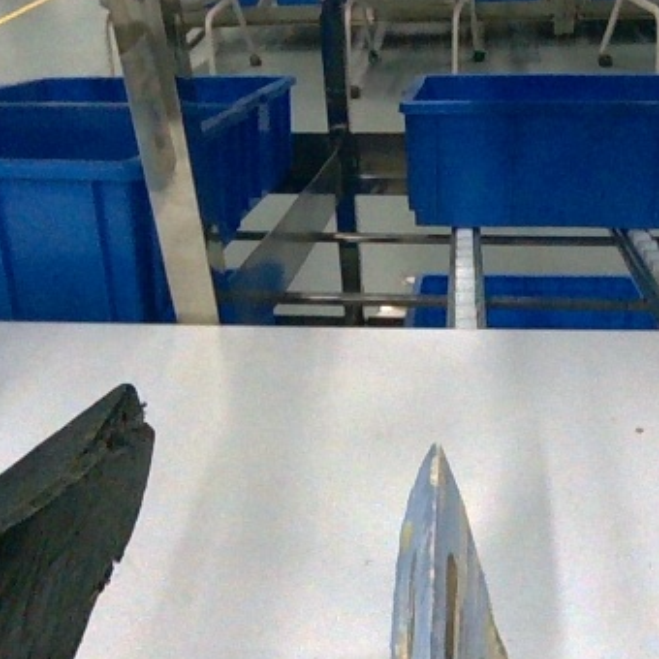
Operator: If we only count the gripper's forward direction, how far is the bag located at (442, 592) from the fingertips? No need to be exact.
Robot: 10 cm
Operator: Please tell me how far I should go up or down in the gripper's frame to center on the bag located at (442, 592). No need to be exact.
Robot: down: 18 cm
